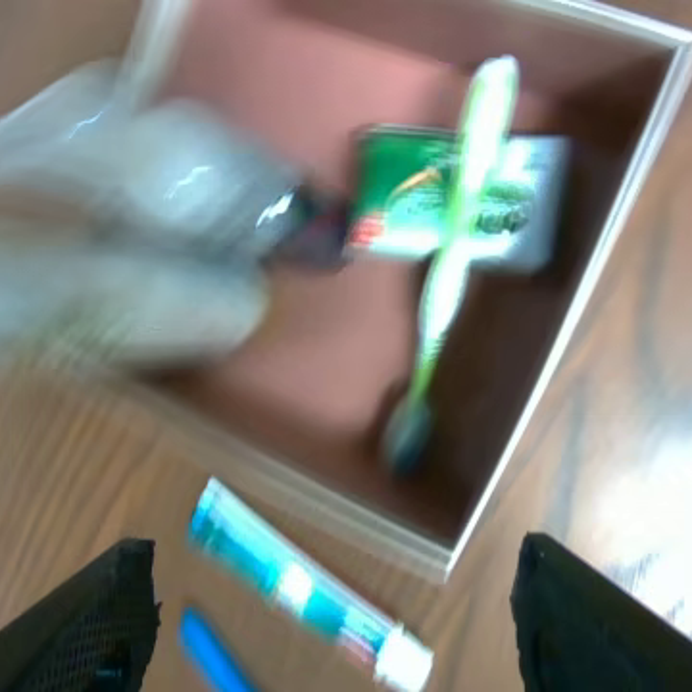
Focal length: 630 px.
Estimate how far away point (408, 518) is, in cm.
25.2
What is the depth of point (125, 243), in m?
0.206
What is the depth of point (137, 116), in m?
0.194
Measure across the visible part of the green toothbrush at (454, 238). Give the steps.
Physical size ≈ 19.4 cm
Opposite edges: (394, 469), (501, 58)
Apparent size = √((501 - 394)² + (469 - 58)²) = 425 px
